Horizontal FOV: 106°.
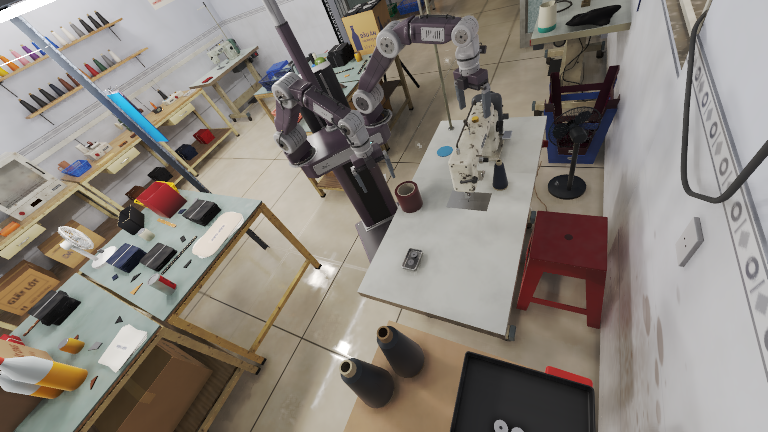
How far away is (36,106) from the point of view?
124.31 inches

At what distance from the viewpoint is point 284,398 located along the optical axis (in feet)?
5.572

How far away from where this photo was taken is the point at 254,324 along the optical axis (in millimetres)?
2109

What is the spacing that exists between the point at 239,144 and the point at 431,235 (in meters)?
4.017

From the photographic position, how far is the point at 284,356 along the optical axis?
1.869 metres

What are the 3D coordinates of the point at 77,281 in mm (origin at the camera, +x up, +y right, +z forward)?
(-408, -1910, 1829)

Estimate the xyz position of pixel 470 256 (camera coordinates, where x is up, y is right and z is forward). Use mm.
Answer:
(-149, 318, 1078)

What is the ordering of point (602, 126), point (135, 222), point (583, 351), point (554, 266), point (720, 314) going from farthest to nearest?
point (135, 222)
point (602, 126)
point (583, 351)
point (554, 266)
point (720, 314)

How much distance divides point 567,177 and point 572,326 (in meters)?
1.022

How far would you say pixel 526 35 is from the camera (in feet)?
10.638

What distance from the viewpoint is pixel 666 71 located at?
3.049 feet

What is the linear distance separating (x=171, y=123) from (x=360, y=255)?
3325 millimetres

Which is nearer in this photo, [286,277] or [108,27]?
[286,277]

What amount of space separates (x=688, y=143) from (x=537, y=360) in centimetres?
112.8

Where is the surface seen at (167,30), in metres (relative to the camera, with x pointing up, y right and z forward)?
(2.582, -3.013, 4.086)

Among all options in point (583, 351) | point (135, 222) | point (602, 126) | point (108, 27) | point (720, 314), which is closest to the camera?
point (720, 314)

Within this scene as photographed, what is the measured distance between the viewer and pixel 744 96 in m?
0.508

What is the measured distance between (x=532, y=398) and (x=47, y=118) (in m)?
5.011

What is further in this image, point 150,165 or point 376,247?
point 150,165

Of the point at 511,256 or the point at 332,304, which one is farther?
the point at 332,304

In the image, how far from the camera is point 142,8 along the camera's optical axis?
12.552ft

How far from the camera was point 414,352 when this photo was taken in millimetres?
787

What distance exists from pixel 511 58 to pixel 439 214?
296.5 cm
